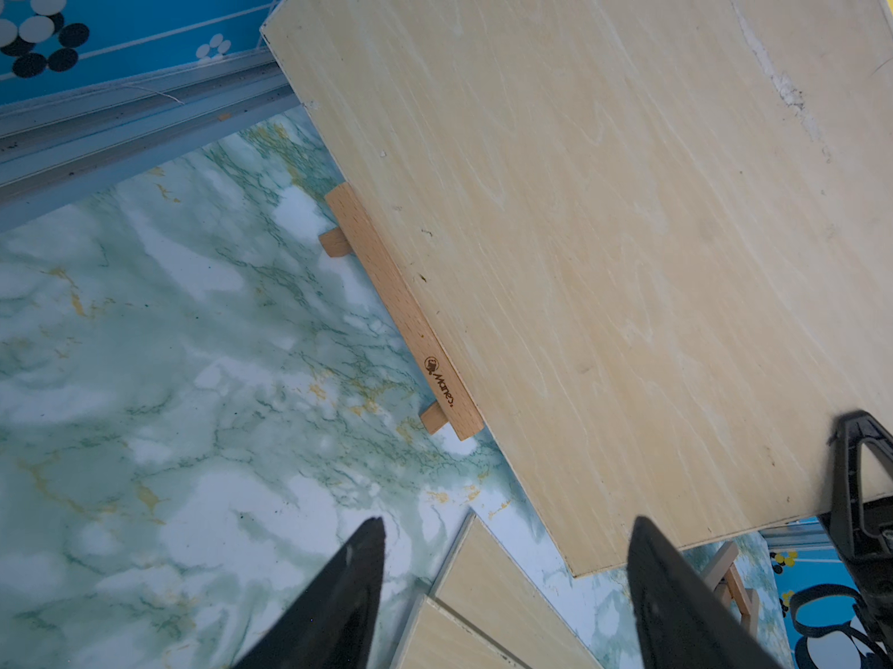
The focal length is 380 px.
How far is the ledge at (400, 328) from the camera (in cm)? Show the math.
True span ≈ 20.3 cm
Edges: (326, 196), (464, 439)
Span in the image = √((464 - 326)² + (439 - 196)²) = 279 px
Depth = focal length × true span / span in the image = 380 × 20.3 / 279 = 27.6 cm
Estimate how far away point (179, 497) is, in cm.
19.5
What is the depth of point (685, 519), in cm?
26.8
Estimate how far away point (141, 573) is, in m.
0.18
